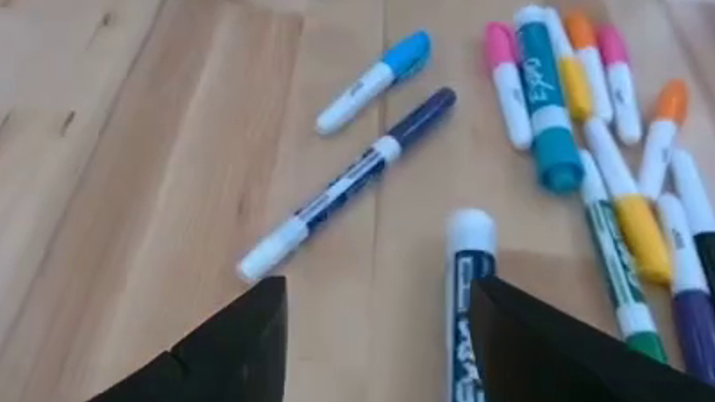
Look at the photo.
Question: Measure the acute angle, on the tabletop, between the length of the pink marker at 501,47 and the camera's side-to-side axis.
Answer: 86 degrees

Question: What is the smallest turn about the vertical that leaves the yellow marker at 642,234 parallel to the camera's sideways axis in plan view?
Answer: 87 degrees

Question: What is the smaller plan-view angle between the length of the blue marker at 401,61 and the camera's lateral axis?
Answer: 50 degrees

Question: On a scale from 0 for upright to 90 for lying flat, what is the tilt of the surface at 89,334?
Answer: 90 degrees

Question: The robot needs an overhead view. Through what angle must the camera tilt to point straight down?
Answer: 39 degrees

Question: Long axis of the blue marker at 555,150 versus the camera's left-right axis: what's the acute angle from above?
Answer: 89 degrees

